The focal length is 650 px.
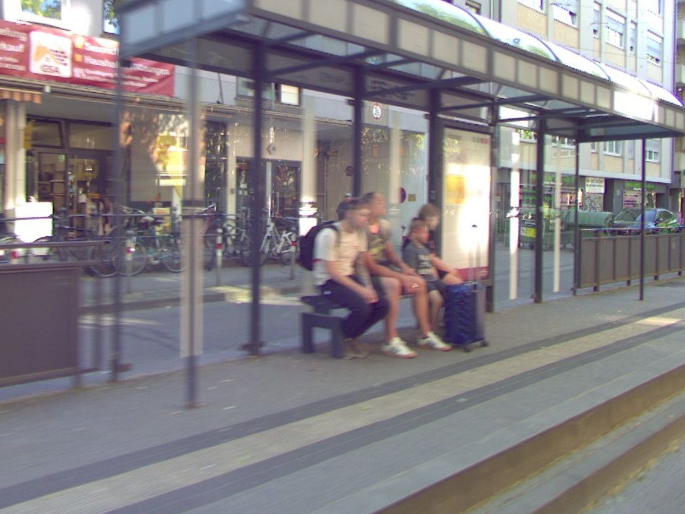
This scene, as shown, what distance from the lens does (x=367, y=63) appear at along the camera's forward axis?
6117 mm

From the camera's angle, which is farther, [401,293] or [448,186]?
[448,186]

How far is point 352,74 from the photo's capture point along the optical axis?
20.1 feet

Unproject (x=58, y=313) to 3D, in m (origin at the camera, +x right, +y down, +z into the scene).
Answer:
(-3.73, 0.74, 8.14)

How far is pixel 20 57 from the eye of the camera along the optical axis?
36.0 ft

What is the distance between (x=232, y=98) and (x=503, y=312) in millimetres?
10771

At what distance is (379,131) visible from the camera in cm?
2435

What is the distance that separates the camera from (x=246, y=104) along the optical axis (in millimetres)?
16897

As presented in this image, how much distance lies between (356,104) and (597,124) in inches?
198

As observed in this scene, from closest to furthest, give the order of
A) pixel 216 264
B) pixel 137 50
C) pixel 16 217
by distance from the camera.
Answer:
pixel 137 50 → pixel 16 217 → pixel 216 264

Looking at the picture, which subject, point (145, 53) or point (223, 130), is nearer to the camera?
point (145, 53)

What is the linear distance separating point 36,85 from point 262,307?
21.1ft

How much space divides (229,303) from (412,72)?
14.4 ft

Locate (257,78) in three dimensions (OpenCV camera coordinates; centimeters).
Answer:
(-69, -140, 520)

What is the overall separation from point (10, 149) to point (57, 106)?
1922mm

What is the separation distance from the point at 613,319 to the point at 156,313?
5329 millimetres

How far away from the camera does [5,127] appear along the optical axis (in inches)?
478

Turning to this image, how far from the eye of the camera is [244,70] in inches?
201

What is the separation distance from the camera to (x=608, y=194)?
119 ft

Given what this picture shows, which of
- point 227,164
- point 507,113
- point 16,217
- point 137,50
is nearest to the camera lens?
point 137,50

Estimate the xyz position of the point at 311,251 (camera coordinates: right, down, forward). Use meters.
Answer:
(-0.27, -0.05, 5.51)

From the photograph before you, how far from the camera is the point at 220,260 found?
13.2 m

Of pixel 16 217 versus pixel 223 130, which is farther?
pixel 223 130
